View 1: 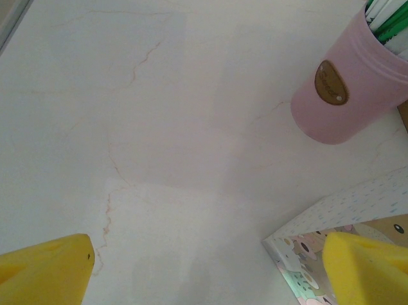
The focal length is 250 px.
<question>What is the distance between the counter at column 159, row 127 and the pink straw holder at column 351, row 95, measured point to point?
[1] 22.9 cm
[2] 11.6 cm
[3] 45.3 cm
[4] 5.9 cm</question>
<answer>1</answer>
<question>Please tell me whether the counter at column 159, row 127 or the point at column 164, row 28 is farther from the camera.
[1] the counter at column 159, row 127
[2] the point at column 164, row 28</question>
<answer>2</answer>
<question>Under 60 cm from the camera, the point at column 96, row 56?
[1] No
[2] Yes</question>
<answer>2</answer>
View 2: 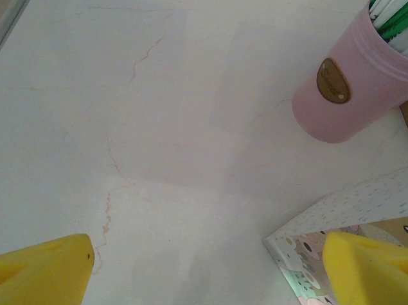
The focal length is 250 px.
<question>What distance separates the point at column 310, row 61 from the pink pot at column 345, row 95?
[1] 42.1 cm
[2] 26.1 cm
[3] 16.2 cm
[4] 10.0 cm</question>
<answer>3</answer>
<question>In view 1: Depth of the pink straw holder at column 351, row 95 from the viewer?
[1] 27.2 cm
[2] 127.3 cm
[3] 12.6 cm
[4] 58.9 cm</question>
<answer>1</answer>
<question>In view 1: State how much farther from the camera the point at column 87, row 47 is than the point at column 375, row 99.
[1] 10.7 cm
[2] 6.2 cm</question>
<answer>1</answer>
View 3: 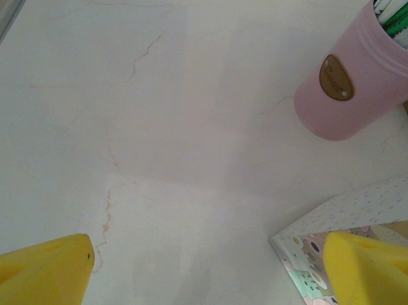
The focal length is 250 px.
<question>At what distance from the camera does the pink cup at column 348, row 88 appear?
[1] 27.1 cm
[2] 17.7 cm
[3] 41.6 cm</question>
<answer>1</answer>
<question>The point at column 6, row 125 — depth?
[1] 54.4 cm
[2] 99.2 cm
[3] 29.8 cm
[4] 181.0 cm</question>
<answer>3</answer>
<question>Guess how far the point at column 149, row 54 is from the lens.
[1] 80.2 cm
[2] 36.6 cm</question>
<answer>2</answer>
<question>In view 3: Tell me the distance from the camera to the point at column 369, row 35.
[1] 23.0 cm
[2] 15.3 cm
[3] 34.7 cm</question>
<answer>1</answer>
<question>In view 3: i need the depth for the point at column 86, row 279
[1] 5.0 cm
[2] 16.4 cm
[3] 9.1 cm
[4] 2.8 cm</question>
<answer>3</answer>
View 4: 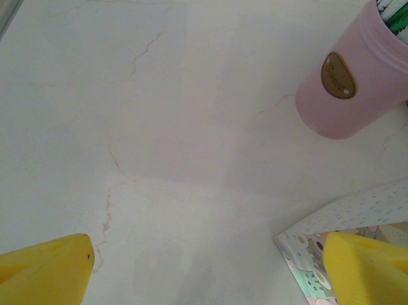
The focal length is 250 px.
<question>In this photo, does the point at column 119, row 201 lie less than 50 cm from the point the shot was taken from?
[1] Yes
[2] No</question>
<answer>1</answer>
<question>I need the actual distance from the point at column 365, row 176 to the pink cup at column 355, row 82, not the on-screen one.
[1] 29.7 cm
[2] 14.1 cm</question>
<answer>2</answer>
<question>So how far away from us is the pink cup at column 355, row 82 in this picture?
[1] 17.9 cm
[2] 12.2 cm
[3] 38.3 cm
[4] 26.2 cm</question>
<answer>4</answer>
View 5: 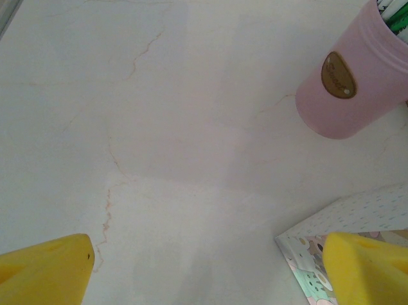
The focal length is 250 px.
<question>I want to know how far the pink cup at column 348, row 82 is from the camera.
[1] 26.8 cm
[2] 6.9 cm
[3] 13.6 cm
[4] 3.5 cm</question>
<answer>1</answer>
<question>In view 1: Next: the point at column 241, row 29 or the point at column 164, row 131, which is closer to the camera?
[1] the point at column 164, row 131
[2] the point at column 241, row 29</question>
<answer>1</answer>
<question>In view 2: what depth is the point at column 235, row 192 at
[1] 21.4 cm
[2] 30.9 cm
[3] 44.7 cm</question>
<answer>2</answer>
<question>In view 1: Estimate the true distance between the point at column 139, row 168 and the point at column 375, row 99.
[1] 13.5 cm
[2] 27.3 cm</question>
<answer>2</answer>
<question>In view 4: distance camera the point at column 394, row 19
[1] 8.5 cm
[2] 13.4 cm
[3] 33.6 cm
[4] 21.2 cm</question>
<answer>4</answer>
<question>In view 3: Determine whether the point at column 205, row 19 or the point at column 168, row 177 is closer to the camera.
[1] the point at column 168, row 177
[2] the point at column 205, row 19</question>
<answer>1</answer>
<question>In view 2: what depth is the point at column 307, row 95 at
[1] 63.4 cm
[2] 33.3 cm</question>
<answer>2</answer>
